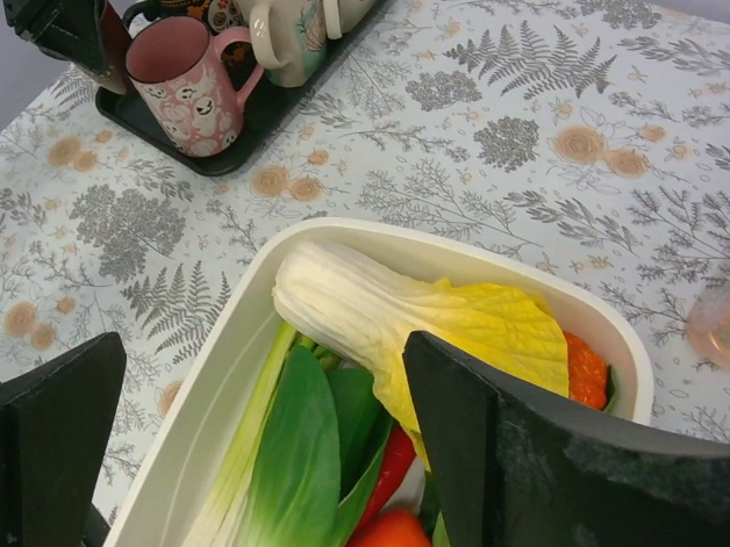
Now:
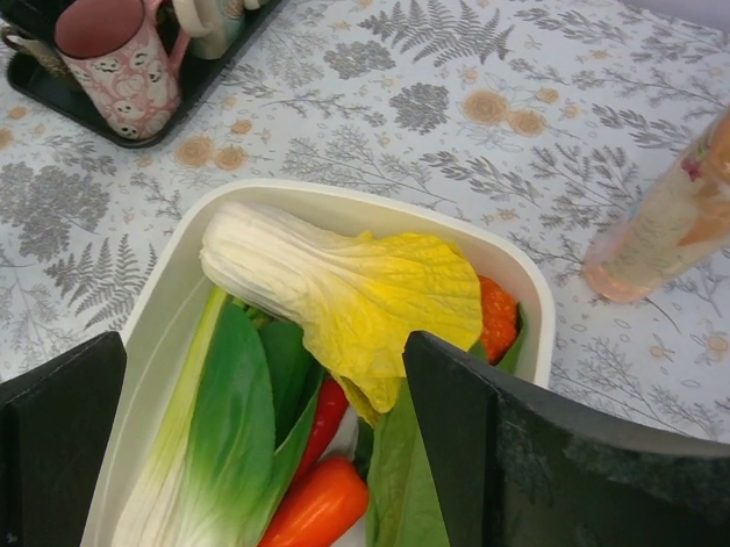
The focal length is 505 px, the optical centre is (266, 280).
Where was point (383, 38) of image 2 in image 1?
[469, 69]
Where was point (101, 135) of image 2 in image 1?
[179, 161]
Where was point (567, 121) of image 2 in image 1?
[675, 162]
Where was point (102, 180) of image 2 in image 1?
[179, 206]
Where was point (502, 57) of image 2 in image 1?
[602, 90]
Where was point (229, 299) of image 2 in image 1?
[298, 335]
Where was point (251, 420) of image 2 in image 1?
[316, 469]
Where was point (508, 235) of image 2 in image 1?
[600, 285]
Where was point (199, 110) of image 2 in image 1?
[276, 139]
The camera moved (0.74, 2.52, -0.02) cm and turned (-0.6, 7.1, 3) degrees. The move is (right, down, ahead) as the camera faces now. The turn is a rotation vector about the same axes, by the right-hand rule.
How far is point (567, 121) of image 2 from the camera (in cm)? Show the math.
Same point in image 1: (675, 162)
Lens distortion: small
Corrected for the turn = (675, 162) rotated by (0.6, -7.1, -3) degrees = (575, 149)
Shift in y = 149 - 121 = 28 px
Pixels from centre = 149 - 280 = -131 px
Depth = (focal length × move down - pixels from centre × move ahead) / shift = (505 × 2.52 - (-131) × (-0.02)) / 28 = (1272.6 - 2.62) / 28 = 1269.98 / 28 = 45.4 cm
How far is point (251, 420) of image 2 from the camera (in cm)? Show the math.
Same point in image 1: (316, 469)
Lens distortion: small
Corrected for the turn = (316, 469) rotated by (0.6, -7.1, -3) degrees = (263, 461)
Shift in y = 461 - 420 = 41 px
Pixels from centre = 461 - 280 = 181 px
Depth = (focal length × move down - pixels from centre × move ahead) / shift = (505 × 2.52 - 181 × (-0.02)) / 41 = (1272.6 - (-3.62)) / 41 = 1276.22 / 41 = 31.1 cm
